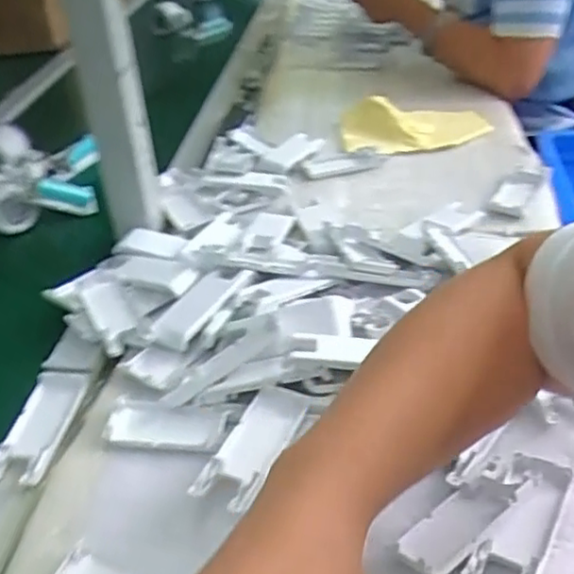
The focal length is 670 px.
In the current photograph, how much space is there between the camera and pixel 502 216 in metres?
0.698

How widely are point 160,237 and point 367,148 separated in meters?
0.316

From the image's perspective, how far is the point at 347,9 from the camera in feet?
3.981

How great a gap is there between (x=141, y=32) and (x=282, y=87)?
0.398m

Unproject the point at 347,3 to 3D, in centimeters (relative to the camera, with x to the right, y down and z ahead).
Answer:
(10.9, -51.0, 120.3)

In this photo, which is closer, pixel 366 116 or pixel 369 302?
pixel 369 302

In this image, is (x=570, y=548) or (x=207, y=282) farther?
(x=207, y=282)

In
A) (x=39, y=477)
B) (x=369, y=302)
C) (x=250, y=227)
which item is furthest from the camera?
(x=250, y=227)

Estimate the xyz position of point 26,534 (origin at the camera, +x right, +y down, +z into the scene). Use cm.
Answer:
(-16.7, 15.9, 42.8)

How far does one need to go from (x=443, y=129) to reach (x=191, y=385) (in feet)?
1.787

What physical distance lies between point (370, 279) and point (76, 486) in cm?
29.7

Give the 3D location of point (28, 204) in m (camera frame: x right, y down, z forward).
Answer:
(-0.280, -0.090, 0.723)

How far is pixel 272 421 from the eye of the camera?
479 millimetres

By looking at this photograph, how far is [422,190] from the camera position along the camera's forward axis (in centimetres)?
80.0

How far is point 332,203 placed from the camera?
0.720 meters

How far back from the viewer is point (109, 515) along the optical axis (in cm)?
43.5

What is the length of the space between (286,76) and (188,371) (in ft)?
2.274

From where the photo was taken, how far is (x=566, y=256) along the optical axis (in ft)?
1.072

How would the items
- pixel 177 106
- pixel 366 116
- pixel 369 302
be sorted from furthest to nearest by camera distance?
1. pixel 177 106
2. pixel 366 116
3. pixel 369 302

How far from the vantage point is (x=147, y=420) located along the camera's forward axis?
1.608 ft

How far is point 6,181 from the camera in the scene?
0.715m

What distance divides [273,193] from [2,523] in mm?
433
